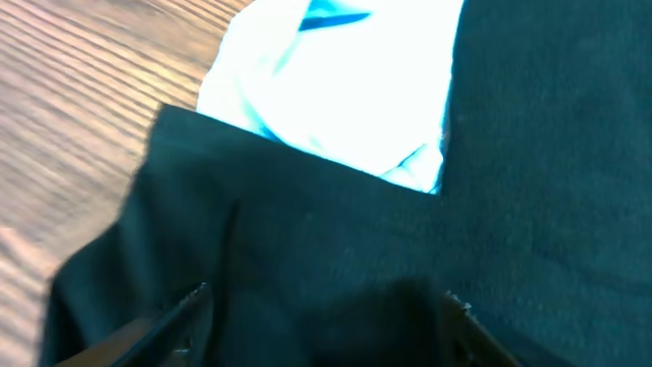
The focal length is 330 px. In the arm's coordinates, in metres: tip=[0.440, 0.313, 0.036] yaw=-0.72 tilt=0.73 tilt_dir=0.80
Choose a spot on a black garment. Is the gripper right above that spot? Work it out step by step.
Black garment: at (316, 243)
Going straight down, the gripper lands at: (321, 297)
Gap right in the image: about -0.002 m
Gap up in the image: about 0.019 m
Image right, in the arm's axes = (cos(yaw), sin(yaw)) = (cos(-0.72), sin(-0.72)) = (0.752, -0.659)
Image up, in the arm's axes = (-sin(yaw), cos(yaw)) = (0.659, 0.752)
Move = gap right * image right + gap up * image up = -0.002 * (0.752, -0.659) + 0.019 * (0.659, 0.752) = (0.011, 0.016) m
Goal = tip + move = (0.440, 0.313) + (0.011, 0.016) = (0.451, 0.329) m
Distance to move = sqrt(0.011^2 + 0.016^2) = 0.019 m
Lined up (within 0.02 m)? 0.019 < 0.02, so yes
